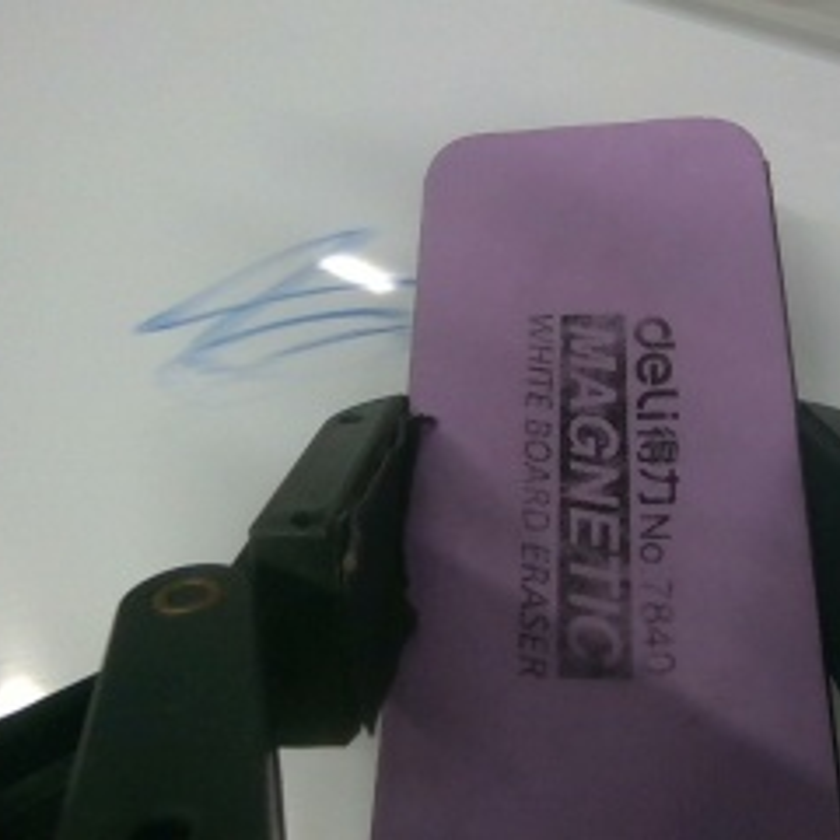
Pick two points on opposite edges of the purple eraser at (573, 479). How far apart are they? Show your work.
Physical span: about 4.2 cm
Opposite edges: (418, 479), (799, 479)
Span in the image = 799 - 418 = 381 px
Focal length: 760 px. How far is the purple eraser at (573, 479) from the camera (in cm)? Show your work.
Distance = focal length * physical span / span in the image = 760 * 4.2 / 381 = 8.4 cm
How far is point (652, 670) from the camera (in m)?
0.08
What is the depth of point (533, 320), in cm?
9.0
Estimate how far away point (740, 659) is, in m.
0.08
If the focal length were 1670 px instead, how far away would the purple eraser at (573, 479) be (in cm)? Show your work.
Distance = focal length * physical span / span in the image = 1670 * 4.2 / 381 = 18.4 cm
